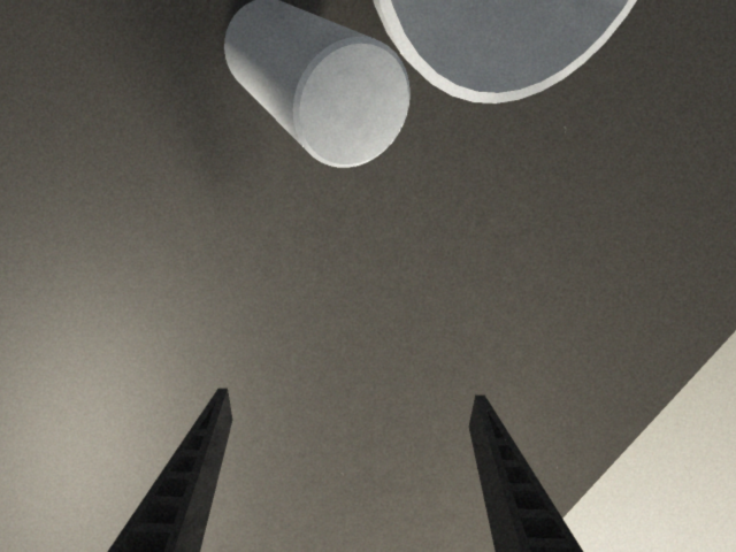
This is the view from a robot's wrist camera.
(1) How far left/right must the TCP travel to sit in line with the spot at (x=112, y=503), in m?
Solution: Something like 0.105 meters to the left.
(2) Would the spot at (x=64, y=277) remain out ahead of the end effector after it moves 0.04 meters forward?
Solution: No
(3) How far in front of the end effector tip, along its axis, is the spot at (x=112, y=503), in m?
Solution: The spot at (x=112, y=503): 0.024 meters.
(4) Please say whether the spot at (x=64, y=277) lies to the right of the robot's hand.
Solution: No
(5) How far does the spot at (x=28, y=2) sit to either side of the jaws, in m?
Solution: Looks like 0.080 meters to the left.
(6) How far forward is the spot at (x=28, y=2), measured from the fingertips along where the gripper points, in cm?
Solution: 2.6 centimeters forward.
